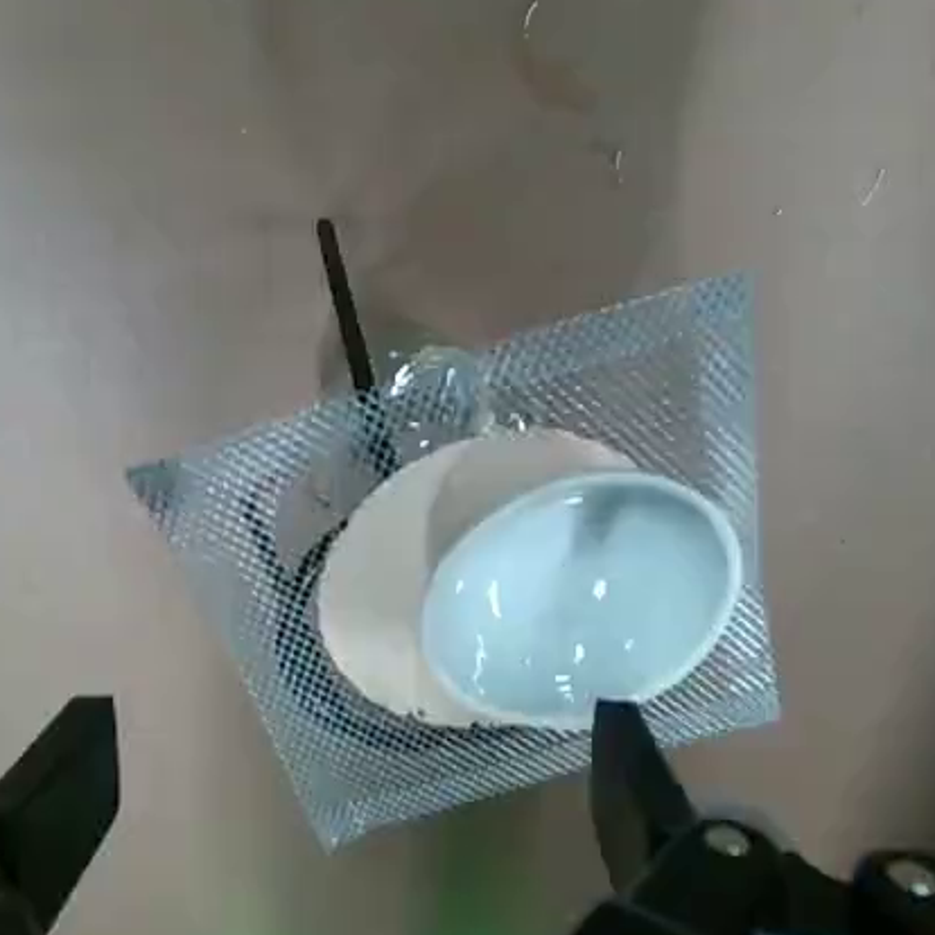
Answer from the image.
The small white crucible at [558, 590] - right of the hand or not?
Yes.

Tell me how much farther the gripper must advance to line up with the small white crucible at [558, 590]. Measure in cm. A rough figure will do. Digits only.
2

